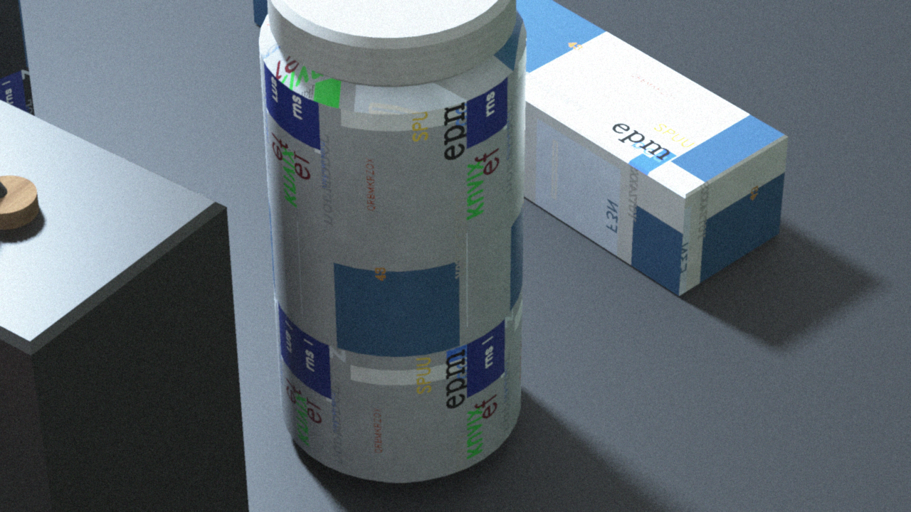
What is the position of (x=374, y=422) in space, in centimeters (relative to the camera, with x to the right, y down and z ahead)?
(-2.3, 4.6, 73.3)

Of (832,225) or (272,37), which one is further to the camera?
(832,225)

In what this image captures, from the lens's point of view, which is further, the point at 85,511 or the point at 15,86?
the point at 15,86

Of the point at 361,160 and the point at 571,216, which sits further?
the point at 571,216

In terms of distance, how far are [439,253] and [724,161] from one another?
0.469ft

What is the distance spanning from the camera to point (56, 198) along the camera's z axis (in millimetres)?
658

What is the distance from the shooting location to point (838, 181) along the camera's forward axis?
86.5cm

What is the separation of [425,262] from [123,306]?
0.094 m

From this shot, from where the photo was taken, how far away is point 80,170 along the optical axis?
0.667 m

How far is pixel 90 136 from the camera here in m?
0.886

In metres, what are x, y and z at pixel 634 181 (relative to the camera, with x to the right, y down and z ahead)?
(0.055, -0.023, 0.810)

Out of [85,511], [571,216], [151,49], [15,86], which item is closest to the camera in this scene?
[85,511]

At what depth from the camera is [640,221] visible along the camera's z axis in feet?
2.678

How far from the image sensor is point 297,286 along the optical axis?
0.718 m

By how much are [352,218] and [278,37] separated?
51 millimetres

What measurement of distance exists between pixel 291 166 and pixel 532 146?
0.165 meters

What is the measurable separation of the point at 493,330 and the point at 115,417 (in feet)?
0.399

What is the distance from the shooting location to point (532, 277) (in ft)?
2.713

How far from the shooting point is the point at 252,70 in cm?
91.6

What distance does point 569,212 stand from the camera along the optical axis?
84.3 centimetres

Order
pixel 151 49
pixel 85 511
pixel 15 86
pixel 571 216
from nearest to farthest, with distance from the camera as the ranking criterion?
1. pixel 85 511
2. pixel 15 86
3. pixel 571 216
4. pixel 151 49

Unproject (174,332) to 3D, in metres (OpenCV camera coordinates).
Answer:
(-0.070, 0.019, 0.660)

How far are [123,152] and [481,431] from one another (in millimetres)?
196
